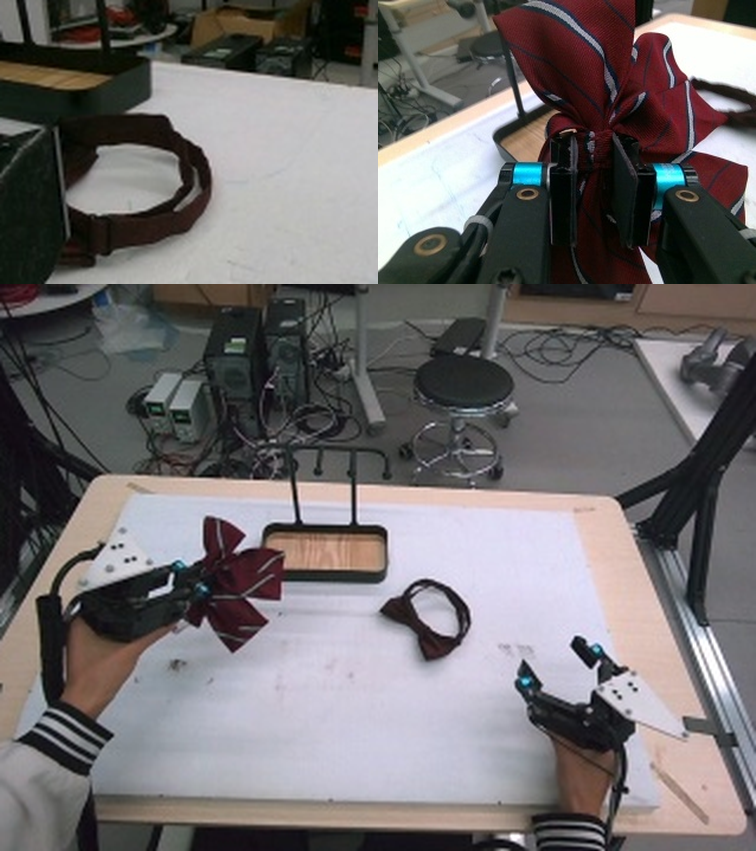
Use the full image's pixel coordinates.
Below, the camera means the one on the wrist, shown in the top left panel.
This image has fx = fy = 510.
(1) Check whether the distance from the camera to the spot at pixel (297, 130) exceeds 7 in.
Solution: yes
(2) Is the camera closer to the spot at pixel (137, 7) than to the spot at pixel (280, 261)?
Solution: no
(3) Which is nearer in depth, the spot at pixel (95, 148) or the spot at pixel (268, 5)?
Solution: the spot at pixel (95, 148)
(4) Tell me the distance from the viewpoint to the spot at pixel (350, 123). Answer in inches.
Solution: 14.4 in
